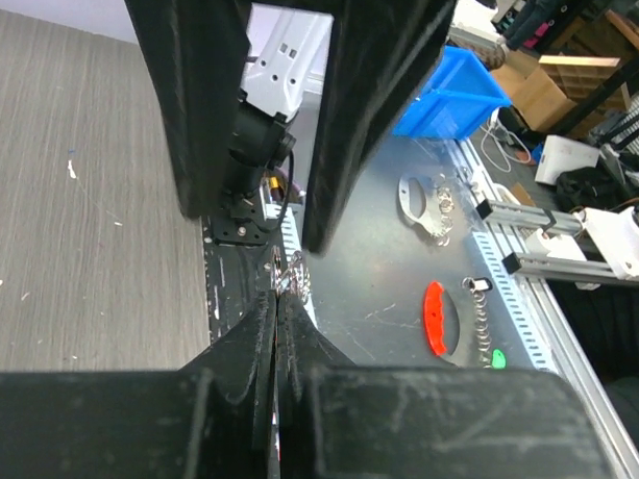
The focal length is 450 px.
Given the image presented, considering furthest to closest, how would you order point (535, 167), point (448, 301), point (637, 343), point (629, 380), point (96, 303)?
point (535, 167) → point (637, 343) → point (629, 380) → point (448, 301) → point (96, 303)

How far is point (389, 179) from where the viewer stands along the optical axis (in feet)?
2.52

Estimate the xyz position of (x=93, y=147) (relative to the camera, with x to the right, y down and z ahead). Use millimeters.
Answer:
(-278, -114, 531)

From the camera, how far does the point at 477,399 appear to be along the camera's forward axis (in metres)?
0.03

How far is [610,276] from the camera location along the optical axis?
852mm

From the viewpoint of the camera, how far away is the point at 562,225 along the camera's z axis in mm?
894

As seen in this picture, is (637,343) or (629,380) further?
(637,343)

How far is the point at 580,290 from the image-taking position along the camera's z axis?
92.2 cm

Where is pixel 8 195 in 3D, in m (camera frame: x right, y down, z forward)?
(-0.327, -0.047, 0.446)

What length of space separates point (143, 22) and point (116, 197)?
1.463 feet

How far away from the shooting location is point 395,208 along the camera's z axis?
0.73m

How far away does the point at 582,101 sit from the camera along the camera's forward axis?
9.824ft

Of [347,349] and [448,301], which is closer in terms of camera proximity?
[347,349]

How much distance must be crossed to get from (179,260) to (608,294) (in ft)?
2.74

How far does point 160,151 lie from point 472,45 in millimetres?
1123

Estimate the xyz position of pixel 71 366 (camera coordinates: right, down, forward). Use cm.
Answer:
(-22.2, 11.3, 38.3)

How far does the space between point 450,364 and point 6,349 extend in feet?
1.61

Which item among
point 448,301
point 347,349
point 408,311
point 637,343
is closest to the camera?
point 347,349

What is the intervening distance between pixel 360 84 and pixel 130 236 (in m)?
0.44

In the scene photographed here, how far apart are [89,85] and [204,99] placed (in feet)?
1.87

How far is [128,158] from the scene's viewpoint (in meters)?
0.55

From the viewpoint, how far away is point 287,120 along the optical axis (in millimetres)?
479

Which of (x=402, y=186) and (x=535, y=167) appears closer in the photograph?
(x=402, y=186)
